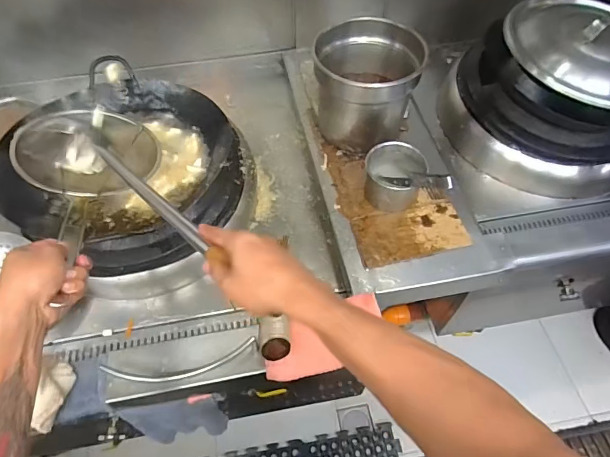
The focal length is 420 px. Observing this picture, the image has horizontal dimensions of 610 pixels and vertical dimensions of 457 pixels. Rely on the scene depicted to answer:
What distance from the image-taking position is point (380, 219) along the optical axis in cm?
87.7

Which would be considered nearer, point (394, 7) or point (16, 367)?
point (16, 367)

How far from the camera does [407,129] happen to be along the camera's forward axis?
1046 millimetres

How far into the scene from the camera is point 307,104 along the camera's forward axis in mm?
1099

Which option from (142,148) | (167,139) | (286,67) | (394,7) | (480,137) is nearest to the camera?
(142,148)

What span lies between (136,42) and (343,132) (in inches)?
27.09

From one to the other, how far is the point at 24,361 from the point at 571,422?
1.621 m

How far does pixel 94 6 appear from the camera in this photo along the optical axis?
109.7cm

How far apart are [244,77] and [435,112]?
560mm

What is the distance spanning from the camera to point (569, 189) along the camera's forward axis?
3.407ft

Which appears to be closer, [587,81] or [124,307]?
[124,307]

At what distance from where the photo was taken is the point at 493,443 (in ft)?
1.071

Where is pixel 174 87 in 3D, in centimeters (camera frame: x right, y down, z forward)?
(-29.5, -31.9, 93.5)

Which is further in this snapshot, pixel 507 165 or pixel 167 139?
pixel 507 165

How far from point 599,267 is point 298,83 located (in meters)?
1.213

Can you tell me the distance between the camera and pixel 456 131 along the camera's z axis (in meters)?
1.074

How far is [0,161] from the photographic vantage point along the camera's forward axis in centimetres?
74.1

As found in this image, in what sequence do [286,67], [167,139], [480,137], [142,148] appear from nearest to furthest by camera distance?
[142,148] < [167,139] < [480,137] < [286,67]

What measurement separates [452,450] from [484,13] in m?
1.393

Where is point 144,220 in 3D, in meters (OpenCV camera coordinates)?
(-0.298, -0.015, 0.769)

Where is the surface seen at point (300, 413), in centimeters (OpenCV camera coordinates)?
(-1.6, 60.1, 136.3)

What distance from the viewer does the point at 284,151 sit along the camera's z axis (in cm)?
105.9

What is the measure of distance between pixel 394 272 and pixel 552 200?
0.506 meters
